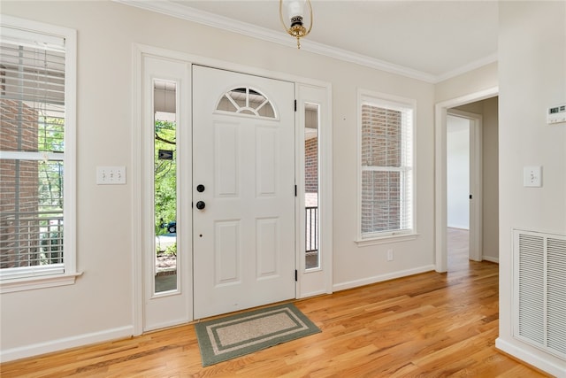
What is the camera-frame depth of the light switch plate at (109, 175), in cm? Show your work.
Edges: (95, 175), (126, 175)
True size parallel to the image plane ≈ 22.3 cm
Size in pixels = 126 − 95 = 31 px
Focal length ≈ 260 px
Distance = focal length × true size ÷ size in pixels = 260 × 22.3 ÷ 31 = 187.0 cm
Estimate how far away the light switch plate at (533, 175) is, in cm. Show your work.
Edges: (532, 165), (532, 187)
True size parallel to the image plane ≈ 13.8 cm
Size in pixels = 187 − 165 = 22 px
Distance = focal length × true size ÷ size in pixels = 260 × 13.8 ÷ 22 = 163.1 cm
